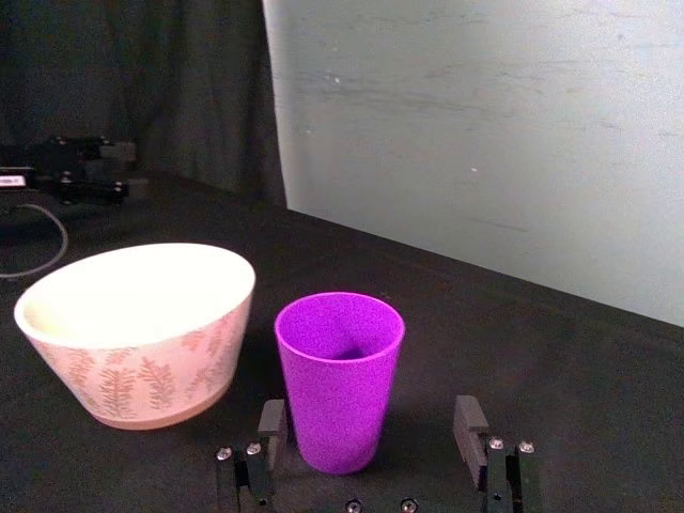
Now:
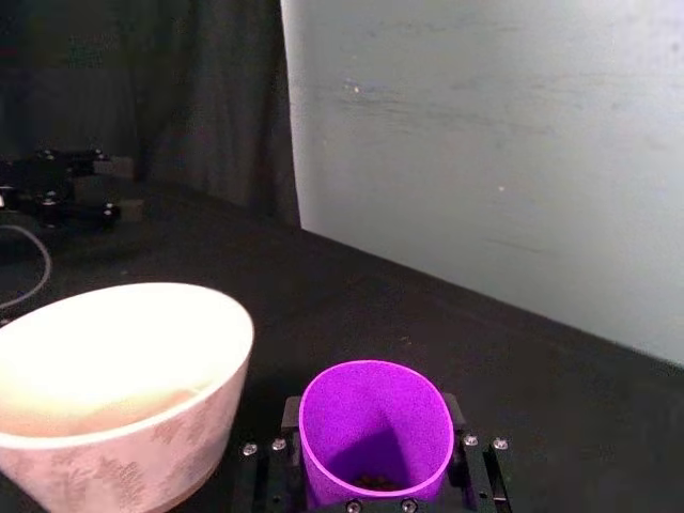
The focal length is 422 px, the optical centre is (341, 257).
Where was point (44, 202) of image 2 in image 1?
[62, 180]
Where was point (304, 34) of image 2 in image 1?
[286, 28]
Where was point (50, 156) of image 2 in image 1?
[62, 142]
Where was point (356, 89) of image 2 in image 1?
[336, 79]
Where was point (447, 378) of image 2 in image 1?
[420, 323]
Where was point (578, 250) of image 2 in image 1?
[544, 224]
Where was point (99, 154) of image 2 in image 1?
[104, 140]
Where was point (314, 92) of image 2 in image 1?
[297, 84]
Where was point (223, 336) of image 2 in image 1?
[228, 284]
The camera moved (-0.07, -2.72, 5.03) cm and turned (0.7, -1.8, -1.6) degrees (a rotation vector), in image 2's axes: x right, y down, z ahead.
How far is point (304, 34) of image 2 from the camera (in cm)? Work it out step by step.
Match in image 1: (286, 28)
Lens distortion: small
Without the rotation = (286, 28) rotated by (-0.7, 1.8, 1.6) degrees = (306, 34)
Parallax in x = 306 - 304 = 2 px, too small to triangulate
Depth ≈ 87.2 cm
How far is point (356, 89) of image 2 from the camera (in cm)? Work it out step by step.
Match in image 1: (336, 79)
Lens distortion: small
Without the rotation = (336, 79) rotated by (-0.7, 1.8, 1.6) degrees = (354, 85)
Parallax in y = 85 - 89 = -4 px, too small to triangulate
Depth ≈ 82.1 cm
